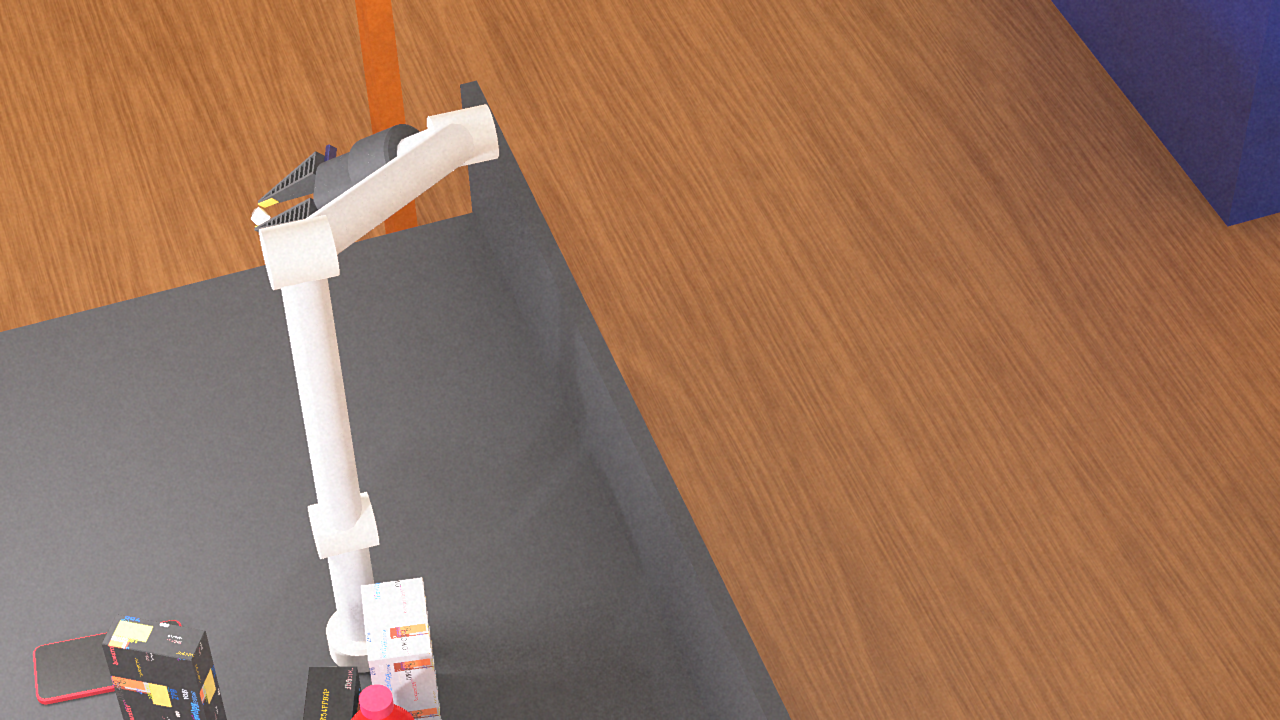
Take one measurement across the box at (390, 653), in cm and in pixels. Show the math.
Real size ≈ 5.8 cm
Edge pixels: (368, 656), (431, 648)
Size in the image = sqrt((431 - 368)^2 + (656 - 648)^2) = 64 px
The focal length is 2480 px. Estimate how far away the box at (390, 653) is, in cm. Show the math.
Distance from the camera = focal length * real size / size in the image = 2480 * 5.8 / 64 = 224.8 cm
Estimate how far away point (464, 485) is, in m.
2.635
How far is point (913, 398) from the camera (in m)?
3.534
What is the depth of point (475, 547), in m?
2.574
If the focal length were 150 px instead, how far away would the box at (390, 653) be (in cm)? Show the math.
Distance from the camera = focal length * real size / size in the image = 150 * 5.8 / 64 = 13.6 cm
